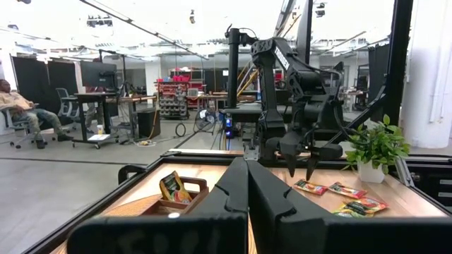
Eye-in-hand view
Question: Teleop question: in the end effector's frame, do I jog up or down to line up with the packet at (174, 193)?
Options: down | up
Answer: down

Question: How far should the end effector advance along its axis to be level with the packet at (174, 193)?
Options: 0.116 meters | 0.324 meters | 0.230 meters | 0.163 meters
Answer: 0.324 meters

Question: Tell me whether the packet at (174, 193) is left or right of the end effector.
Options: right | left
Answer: left

